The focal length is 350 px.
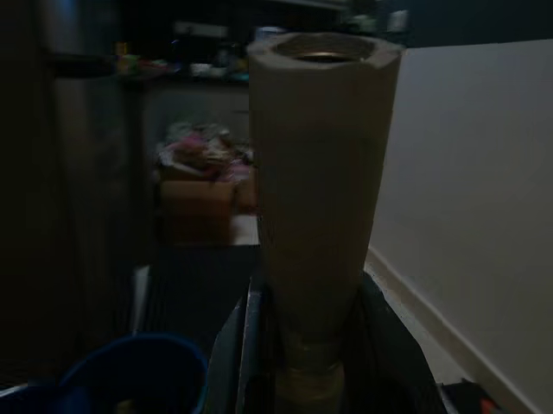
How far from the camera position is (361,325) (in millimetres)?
76

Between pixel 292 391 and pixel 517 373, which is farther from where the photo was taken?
pixel 517 373

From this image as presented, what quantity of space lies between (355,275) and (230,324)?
0.029 metres

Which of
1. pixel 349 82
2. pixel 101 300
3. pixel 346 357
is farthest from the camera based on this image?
pixel 101 300

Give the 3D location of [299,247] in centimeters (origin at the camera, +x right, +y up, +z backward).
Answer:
(0.4, -0.9, -6.7)

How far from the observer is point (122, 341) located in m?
0.787

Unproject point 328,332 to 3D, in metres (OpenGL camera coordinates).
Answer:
(0.012, -0.031, -0.083)

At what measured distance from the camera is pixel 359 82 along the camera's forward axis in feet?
0.200

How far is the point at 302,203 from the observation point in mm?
62

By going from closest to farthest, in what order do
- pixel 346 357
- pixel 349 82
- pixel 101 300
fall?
pixel 349 82 → pixel 346 357 → pixel 101 300

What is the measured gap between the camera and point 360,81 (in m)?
0.061

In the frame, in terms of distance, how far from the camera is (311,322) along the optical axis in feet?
0.262

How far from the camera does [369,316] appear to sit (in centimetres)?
7.6

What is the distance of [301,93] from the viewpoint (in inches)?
2.46

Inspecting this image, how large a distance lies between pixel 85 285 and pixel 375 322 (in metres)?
0.871

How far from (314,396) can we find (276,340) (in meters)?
0.020

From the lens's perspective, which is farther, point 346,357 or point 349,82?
point 346,357

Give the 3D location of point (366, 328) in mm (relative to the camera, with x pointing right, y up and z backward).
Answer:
(19, -27, -74)

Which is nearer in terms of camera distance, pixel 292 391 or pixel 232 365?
pixel 232 365

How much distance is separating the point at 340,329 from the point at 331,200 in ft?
0.129

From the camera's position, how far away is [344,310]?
0.263ft

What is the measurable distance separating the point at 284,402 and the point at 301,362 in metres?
0.012
